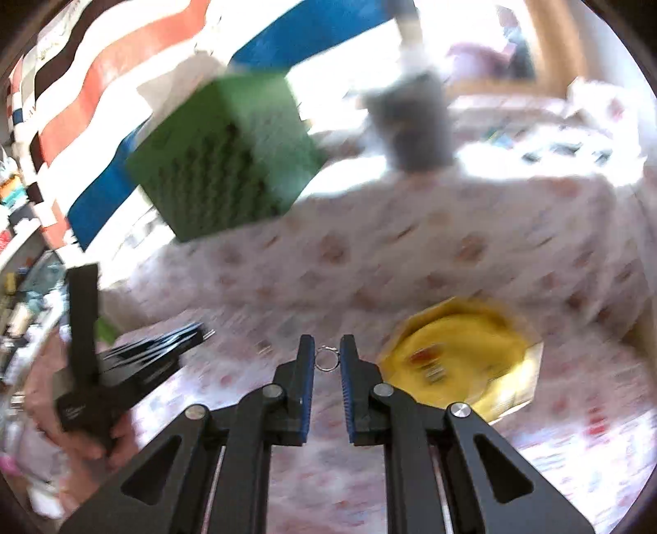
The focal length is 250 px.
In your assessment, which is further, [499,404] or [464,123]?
[464,123]

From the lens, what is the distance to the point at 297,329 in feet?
0.955

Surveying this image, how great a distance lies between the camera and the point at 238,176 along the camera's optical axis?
0.621 ft

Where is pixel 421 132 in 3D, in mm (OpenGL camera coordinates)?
(75, 115, -166)

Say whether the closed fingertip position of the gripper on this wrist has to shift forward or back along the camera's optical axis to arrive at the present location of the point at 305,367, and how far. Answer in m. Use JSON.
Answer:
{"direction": "back", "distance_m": 0.034}

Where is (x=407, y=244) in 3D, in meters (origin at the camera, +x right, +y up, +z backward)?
(0.072, 0.030, -0.216)

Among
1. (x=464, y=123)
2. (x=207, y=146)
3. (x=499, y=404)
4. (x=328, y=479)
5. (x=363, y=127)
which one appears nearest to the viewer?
(x=499, y=404)

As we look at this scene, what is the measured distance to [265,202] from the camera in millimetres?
204

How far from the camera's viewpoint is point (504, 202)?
15.2cm

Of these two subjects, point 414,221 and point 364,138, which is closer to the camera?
point 414,221

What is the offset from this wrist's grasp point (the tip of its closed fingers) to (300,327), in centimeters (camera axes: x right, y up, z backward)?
(-3.2, -2.3, -16.3)

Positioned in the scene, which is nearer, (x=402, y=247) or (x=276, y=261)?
(x=402, y=247)

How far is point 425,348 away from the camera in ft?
0.645

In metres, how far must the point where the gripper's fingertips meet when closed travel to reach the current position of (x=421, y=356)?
0.105

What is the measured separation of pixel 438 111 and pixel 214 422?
24.3 centimetres

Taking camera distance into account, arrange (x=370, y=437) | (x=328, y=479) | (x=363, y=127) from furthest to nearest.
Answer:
1. (x=363, y=127)
2. (x=328, y=479)
3. (x=370, y=437)

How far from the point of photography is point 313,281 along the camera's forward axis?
28.5 cm

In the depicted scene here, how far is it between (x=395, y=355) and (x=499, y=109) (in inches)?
11.19

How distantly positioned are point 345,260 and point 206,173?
0.517ft

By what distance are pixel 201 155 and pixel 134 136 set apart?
0.135 m

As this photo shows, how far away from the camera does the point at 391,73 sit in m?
0.135

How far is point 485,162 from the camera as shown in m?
0.155

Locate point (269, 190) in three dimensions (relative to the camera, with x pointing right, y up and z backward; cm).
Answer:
(-4.8, 7.4, -20.2)

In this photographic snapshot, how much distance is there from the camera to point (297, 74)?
0.210 m

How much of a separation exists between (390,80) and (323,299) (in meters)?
0.241

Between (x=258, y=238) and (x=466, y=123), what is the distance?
0.866 ft

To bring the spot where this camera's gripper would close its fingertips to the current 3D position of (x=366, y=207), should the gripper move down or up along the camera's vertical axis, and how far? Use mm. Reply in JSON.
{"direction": "up", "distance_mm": 95}
